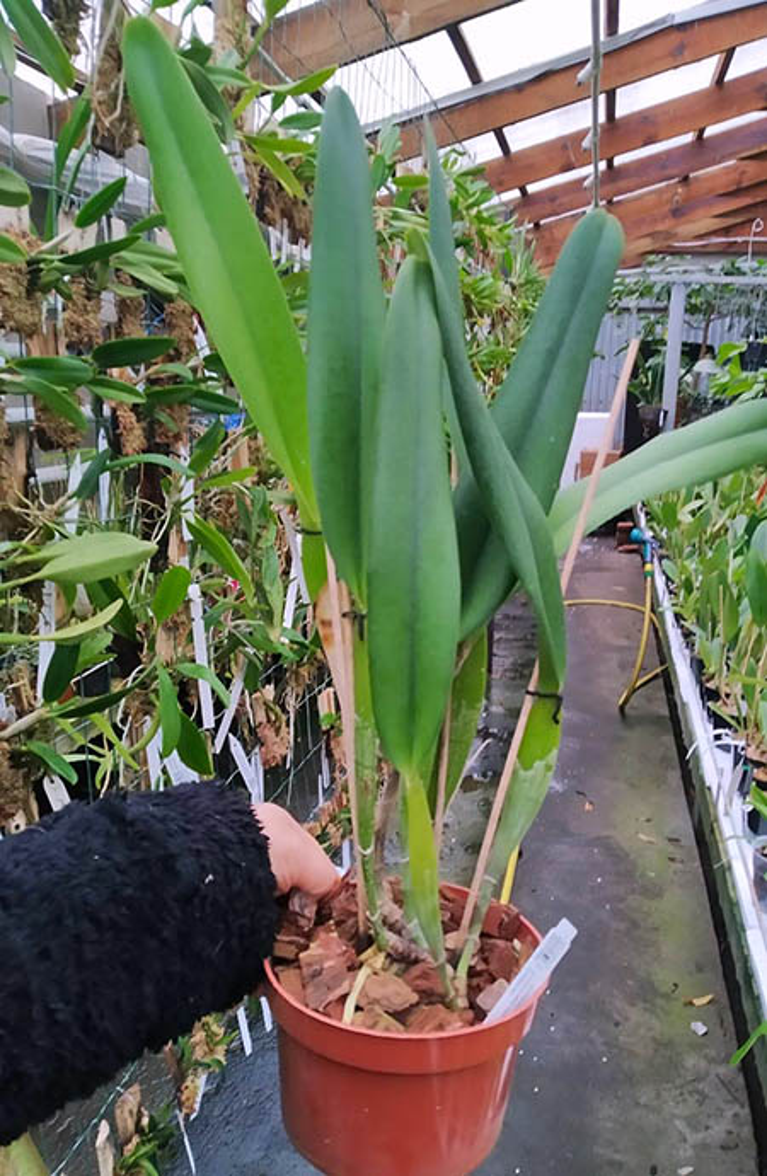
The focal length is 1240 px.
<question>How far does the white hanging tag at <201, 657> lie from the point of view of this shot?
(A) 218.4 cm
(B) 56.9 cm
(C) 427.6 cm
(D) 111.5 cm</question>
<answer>D</answer>
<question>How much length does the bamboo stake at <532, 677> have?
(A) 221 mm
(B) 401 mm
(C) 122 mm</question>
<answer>B</answer>
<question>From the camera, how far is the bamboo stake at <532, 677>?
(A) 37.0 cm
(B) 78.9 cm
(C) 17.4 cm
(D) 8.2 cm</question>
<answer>B</answer>
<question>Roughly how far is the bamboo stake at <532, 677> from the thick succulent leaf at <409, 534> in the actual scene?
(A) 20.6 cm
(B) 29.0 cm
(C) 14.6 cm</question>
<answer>C</answer>
